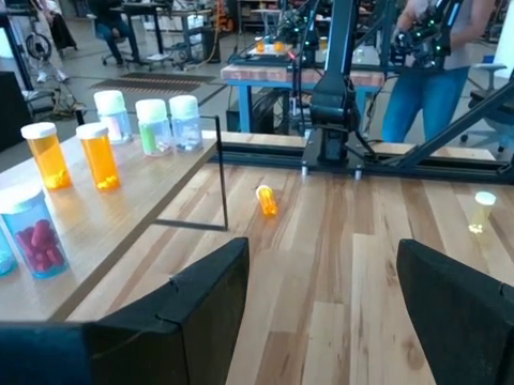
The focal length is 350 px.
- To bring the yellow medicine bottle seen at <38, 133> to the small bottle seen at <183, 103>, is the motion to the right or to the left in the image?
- right
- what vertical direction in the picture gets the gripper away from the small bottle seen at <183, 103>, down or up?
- down
